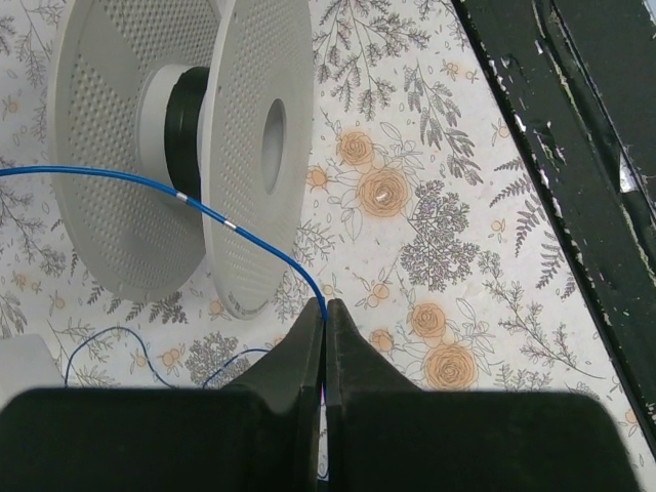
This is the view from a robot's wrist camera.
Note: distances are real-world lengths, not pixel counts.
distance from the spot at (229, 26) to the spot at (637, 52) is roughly 31.7 cm
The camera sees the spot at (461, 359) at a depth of 33.9 cm.
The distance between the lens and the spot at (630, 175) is 32.8 cm.
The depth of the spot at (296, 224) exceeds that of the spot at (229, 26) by 17.4 cm.
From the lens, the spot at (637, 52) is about 32.6 cm away.
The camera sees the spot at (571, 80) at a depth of 33.4 cm.
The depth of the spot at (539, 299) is 33.4 cm.
